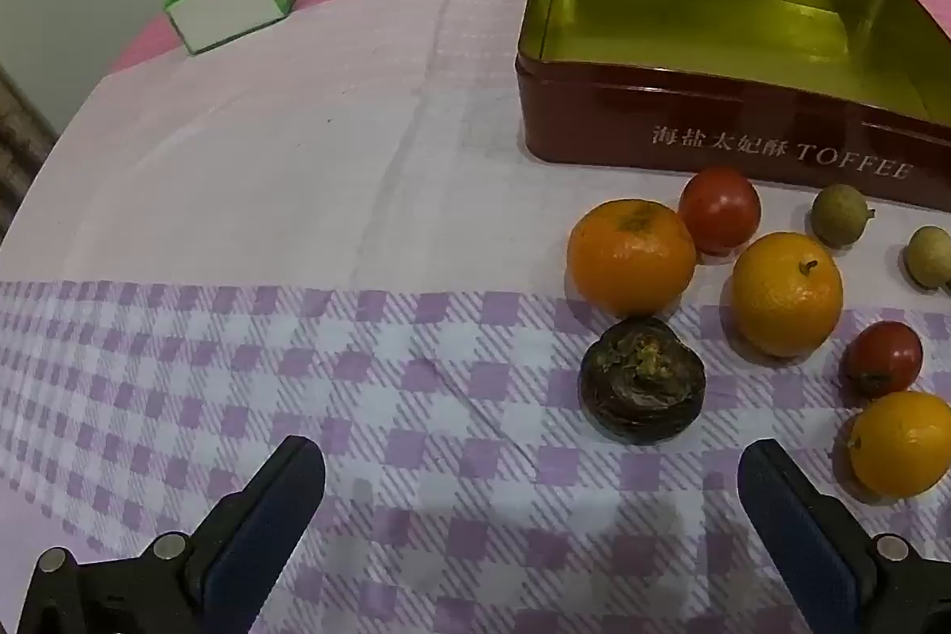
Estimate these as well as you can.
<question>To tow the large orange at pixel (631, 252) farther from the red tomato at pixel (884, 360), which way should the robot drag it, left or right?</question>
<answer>Left.</answer>
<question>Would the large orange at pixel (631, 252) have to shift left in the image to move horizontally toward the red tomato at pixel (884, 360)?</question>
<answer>No.</answer>
